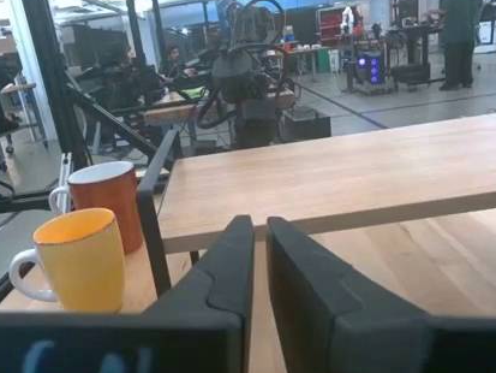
If the robot turned its wrist camera as little as possible so that the yellow-orange handled mug located at [77, 253] ended up dead centre, would it turn right or left? Answer in JSON.
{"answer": "left"}
Using top-left origin pixel coordinates, which of the orange mug located at [101, 187] or the yellow-orange handled mug located at [77, 253] has the maximum vertical coordinate? Answer in JSON.
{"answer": "the yellow-orange handled mug"}
